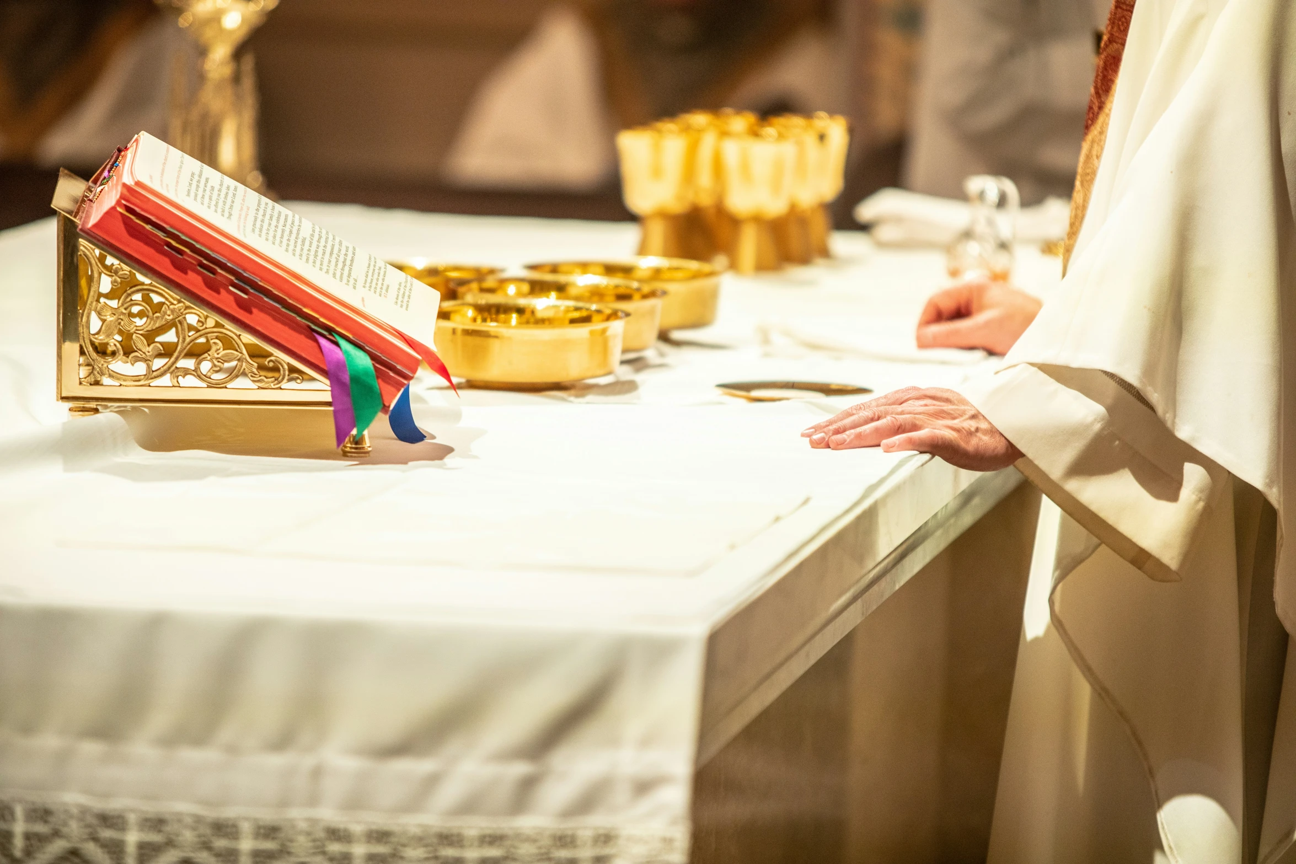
<question>What's the range from the camera to the folded white cloth near (948, 219)? Report lengths in m. Number only.</question>
<answer>3.03</answer>
<question>How much length does the book page near (289, 239) have? Report lengths in m. Number only.</question>
<answer>0.26</answer>
